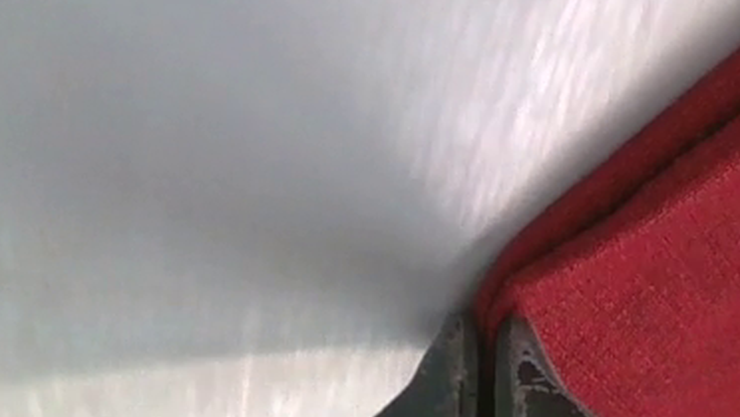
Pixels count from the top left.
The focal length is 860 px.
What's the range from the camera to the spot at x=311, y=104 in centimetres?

Around 11.0 centimetres.

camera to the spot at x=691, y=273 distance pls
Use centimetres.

Around 15.8 centimetres.

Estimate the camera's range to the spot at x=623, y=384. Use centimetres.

Around 17.1 centimetres.

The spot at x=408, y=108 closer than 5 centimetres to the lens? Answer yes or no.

No.

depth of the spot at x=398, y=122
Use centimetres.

Around 11.7 centimetres.

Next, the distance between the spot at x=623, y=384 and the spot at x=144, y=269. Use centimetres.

Around 10.2 centimetres.

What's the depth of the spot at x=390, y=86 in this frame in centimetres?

Around 11.3 centimetres.

